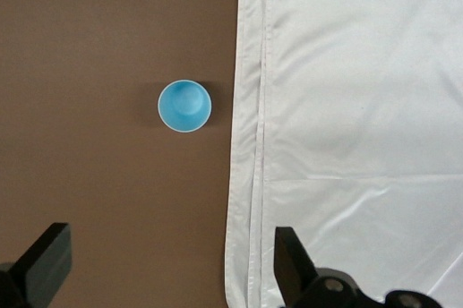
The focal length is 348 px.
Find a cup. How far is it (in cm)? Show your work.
Location: (185, 106)
Edges: (184, 80), (184, 132)
Size in the image = 132 - 80 = 52 px
Physical size ≈ 8.8 cm
Depth = focal length × physical size / size in the image = 348 × 8.8 / 52 = 58.9 cm
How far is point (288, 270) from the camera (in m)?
0.127
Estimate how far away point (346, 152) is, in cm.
58.4
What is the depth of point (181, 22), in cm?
56.7
